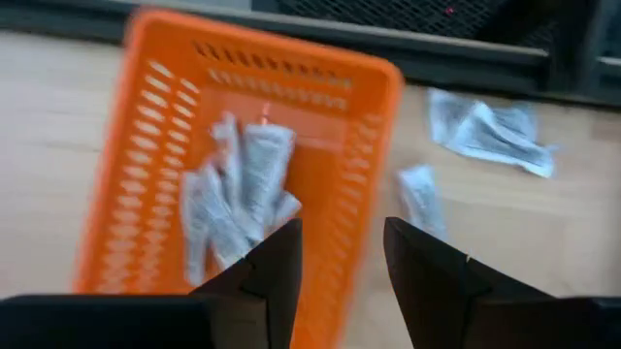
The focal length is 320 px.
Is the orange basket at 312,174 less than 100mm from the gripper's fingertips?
Yes.
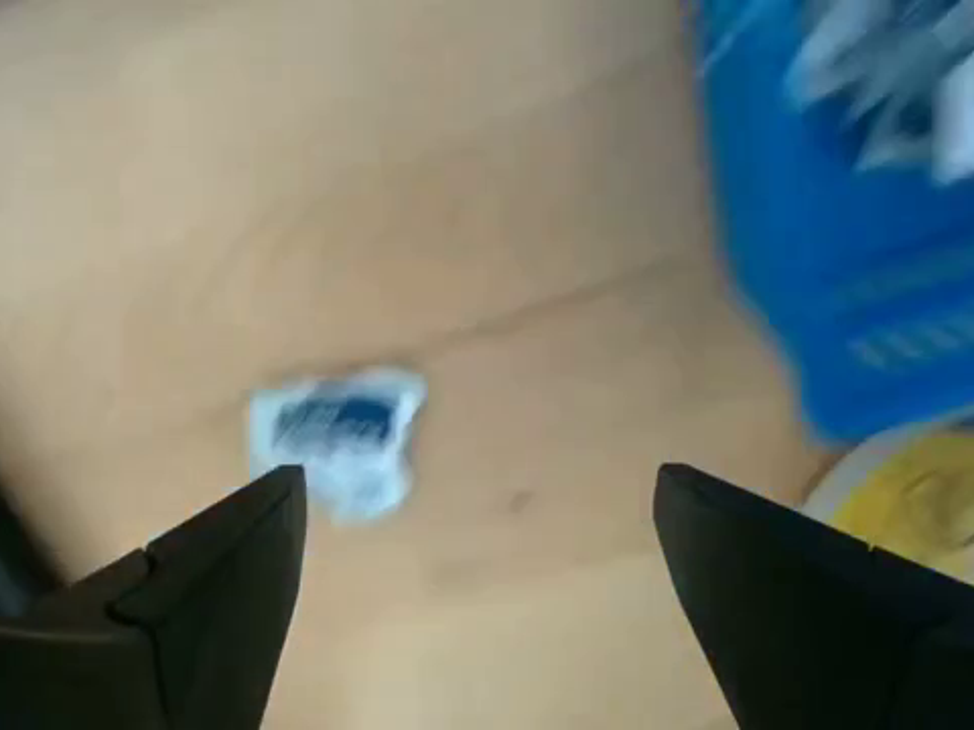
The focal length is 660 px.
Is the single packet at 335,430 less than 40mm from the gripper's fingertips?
No.
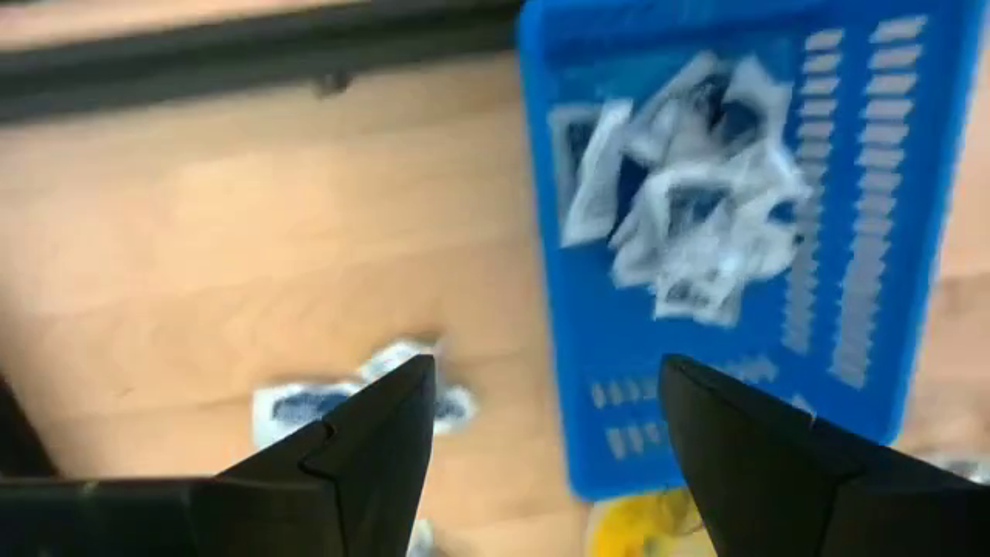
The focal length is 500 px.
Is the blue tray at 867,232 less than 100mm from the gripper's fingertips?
No.
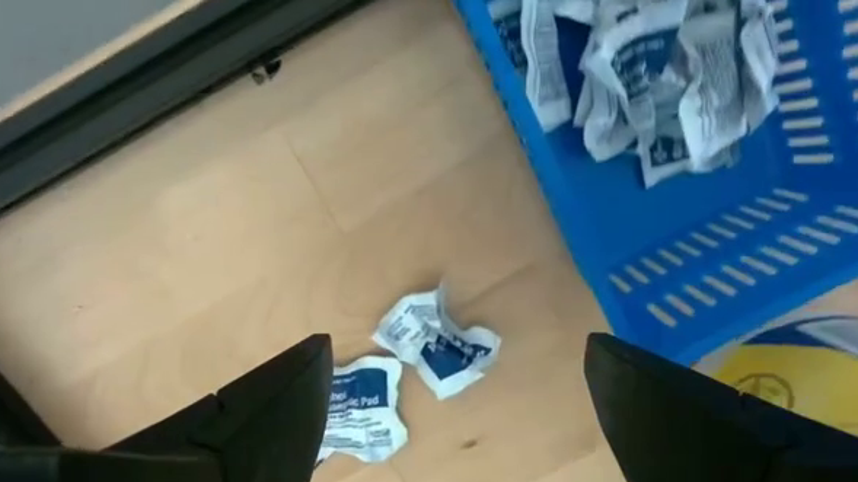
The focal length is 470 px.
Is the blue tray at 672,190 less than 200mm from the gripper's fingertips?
Yes.
